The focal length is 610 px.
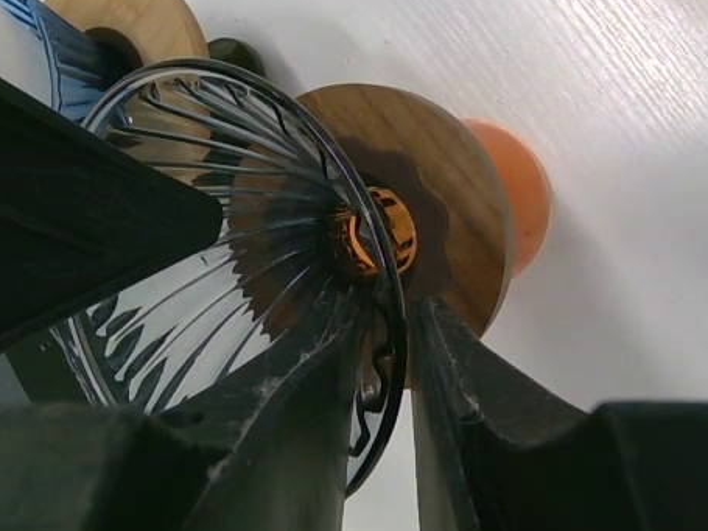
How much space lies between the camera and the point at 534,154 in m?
0.300

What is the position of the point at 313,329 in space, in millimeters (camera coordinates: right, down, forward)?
(-7, 11, 112)

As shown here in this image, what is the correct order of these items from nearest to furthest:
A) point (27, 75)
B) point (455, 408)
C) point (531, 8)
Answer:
point (455, 408) → point (27, 75) → point (531, 8)

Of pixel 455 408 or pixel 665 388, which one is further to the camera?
pixel 665 388

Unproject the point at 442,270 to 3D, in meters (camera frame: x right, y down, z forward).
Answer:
(0.027, 0.001, 0.182)

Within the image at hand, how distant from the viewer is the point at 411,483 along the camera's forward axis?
1.209ft

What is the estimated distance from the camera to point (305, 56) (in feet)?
1.154

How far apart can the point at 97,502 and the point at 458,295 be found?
15.6 cm

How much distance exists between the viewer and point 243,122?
18.3 centimetres

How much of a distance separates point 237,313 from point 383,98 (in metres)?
0.082

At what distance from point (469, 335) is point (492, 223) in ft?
0.241

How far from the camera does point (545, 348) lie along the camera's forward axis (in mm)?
316

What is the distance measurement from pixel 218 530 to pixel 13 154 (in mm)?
115

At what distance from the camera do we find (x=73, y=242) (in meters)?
0.141

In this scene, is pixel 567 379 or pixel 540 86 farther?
pixel 567 379

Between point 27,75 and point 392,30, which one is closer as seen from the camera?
point 27,75

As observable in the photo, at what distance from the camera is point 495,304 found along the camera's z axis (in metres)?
0.178

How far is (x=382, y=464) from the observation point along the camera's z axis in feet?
1.233

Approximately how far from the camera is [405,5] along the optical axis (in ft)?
1.044

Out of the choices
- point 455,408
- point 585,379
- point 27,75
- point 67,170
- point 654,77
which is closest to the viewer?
point 455,408

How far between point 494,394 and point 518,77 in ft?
0.823

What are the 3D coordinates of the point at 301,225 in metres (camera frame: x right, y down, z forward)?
(-0.016, -0.013, 0.195)

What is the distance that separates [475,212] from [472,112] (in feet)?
0.500
